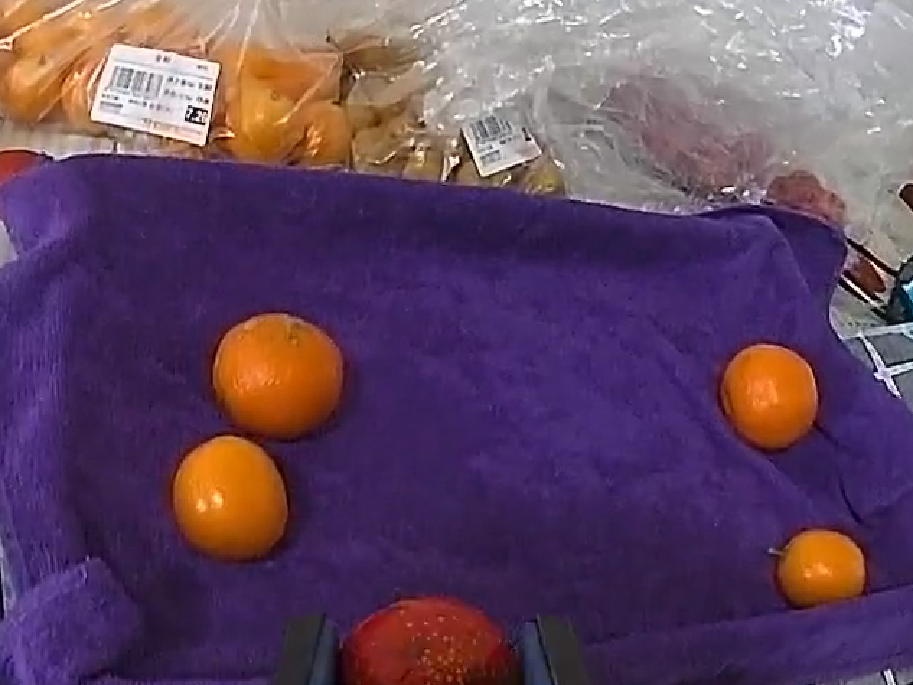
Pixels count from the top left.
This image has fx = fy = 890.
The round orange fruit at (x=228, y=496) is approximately 3.1 centimeters in width.
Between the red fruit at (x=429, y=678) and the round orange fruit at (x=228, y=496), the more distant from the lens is the round orange fruit.
